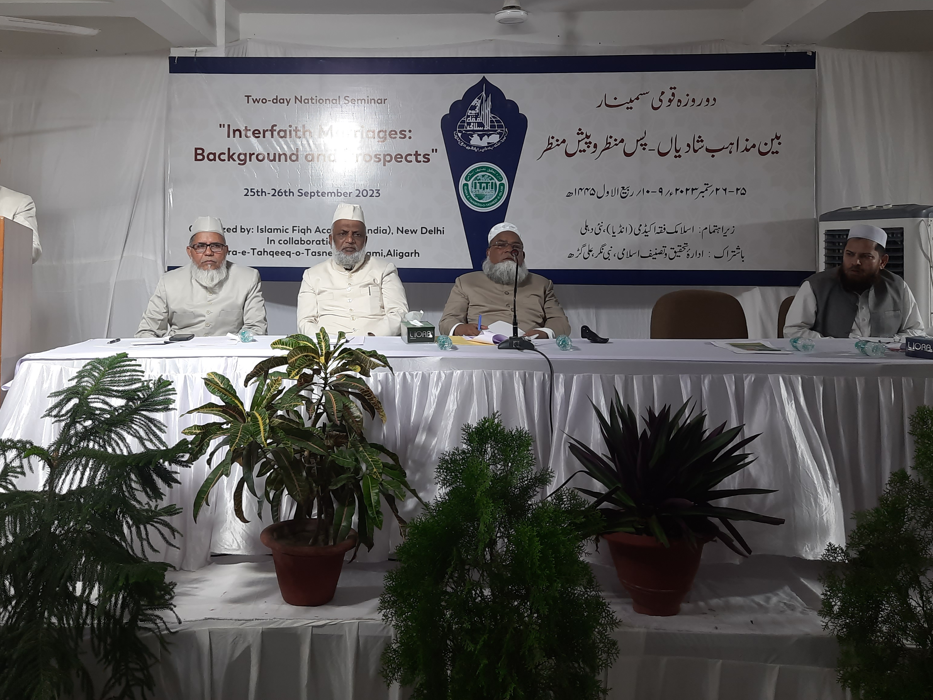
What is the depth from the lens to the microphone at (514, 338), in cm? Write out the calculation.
Opposite edges: (514, 262), (530, 350)
Actual size across the line of sight ≈ 36.0 cm
Size in pixels = sqrt((530 - 514)^2 + (350 - 262)^2) = 89 px
Focal length ≈ 880 px
Distance from the camera = focal length * actual size / size in pixels = 880 * 36.0 / 89 = 356.0 cm
